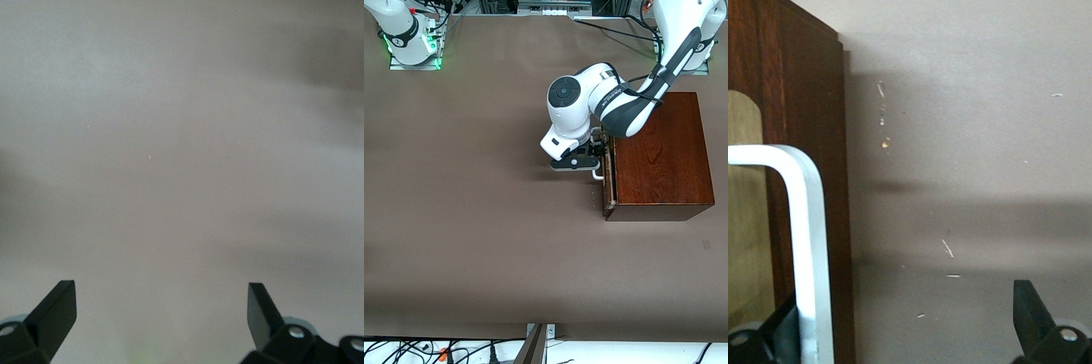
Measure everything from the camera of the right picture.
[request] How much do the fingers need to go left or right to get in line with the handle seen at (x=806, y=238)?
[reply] Left 3.8 cm.
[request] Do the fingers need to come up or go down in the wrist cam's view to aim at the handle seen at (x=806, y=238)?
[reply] Up.
